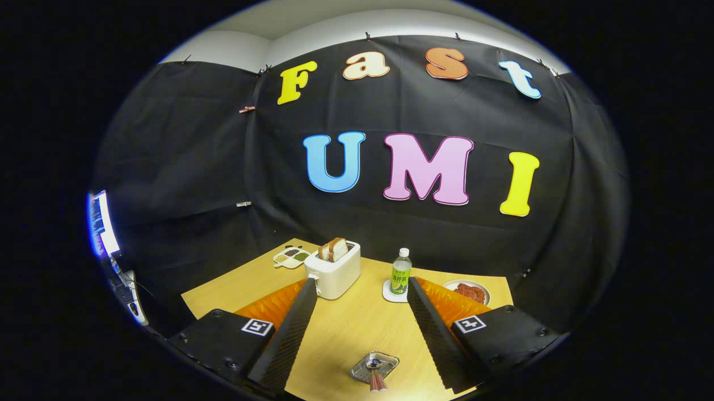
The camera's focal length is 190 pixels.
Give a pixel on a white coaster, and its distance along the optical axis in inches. (392,298), 20.6 inches
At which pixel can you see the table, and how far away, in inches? (341,337), 14.4 inches
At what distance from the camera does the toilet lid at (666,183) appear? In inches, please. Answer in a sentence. I can't tell, because I don't see any toilet lid.
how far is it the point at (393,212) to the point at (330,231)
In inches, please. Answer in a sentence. The vector from the point at (393,212) to the point at (330,231) has a length of 14.0 inches.
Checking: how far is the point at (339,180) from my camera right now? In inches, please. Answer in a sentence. From the lens, the point at (339,180) is about 33.3 inches away.
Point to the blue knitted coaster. I don't see a blue knitted coaster.
